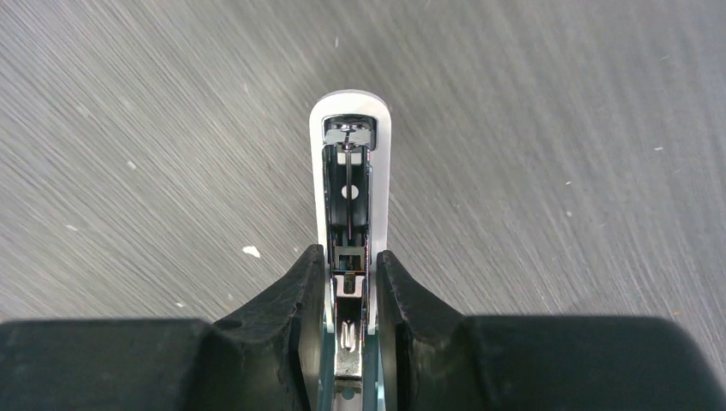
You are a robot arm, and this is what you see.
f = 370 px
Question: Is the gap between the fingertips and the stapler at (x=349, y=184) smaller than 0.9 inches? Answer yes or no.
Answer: no

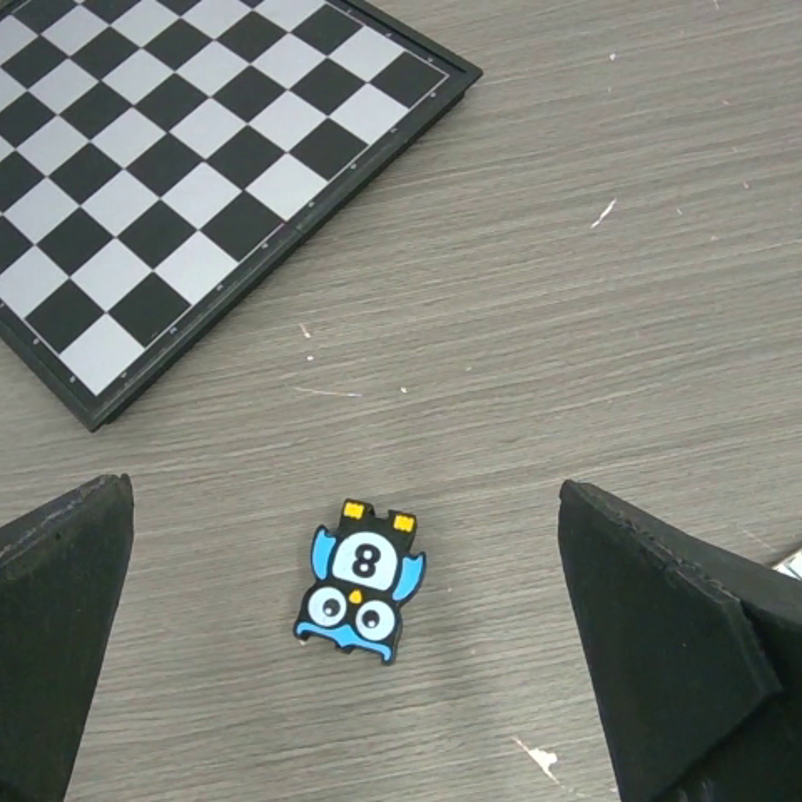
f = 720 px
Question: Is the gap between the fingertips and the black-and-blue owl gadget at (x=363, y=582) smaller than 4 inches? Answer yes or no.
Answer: no

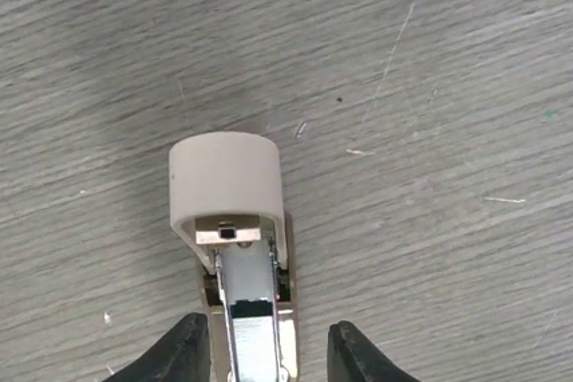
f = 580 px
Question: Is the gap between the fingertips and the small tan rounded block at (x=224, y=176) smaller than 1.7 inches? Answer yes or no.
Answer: no

